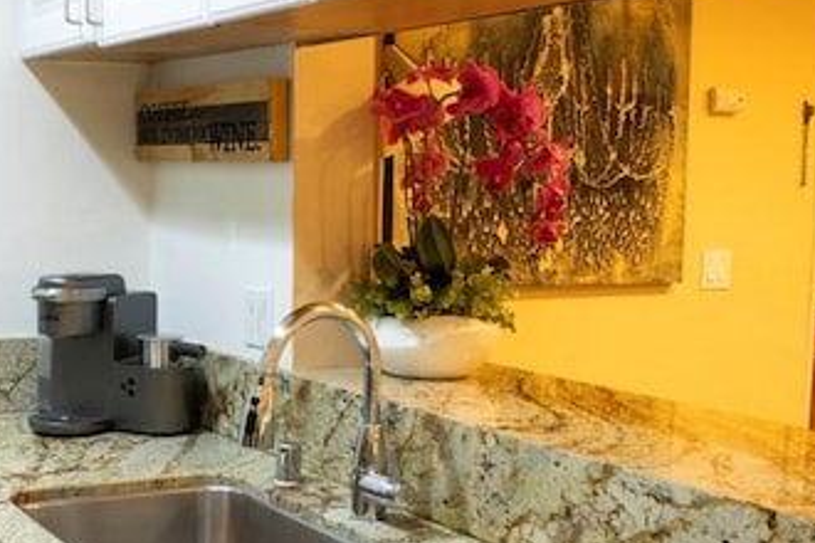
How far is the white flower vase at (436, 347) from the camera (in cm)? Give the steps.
Edges: (375, 334), (502, 331)
Actual span ≈ 20.9 cm
Apparent span = √((502 - 375)² + (334 - 331)²) = 127 px
Focal length ≈ 1330 px
Distance = focal length · actual span / apparent span = 1330 · 20.9 / 127 = 218.9 cm
